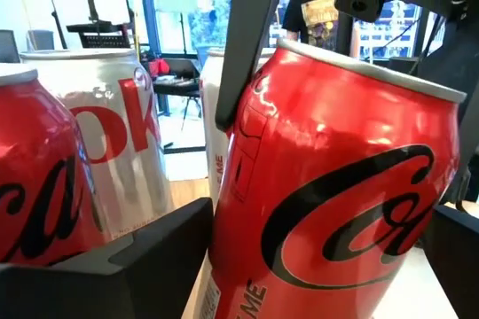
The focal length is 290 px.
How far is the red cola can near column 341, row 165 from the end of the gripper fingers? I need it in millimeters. 51 mm
